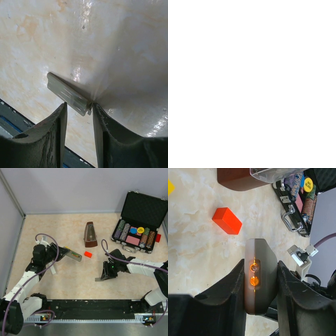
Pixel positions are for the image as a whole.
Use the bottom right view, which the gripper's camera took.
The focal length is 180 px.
<question>Is it the little red block located at (226, 220) or the grey remote control located at (260, 284) that's farther from the camera?</question>
<answer>little red block</answer>
<question>Find the true width of the little red block located at (226, 220). [mm] A rough figure will do.</question>
<answer>34</answer>
<question>real length of the little red block located at (226, 220), in mm? A rough figure will do.</question>
<answer>56</answer>
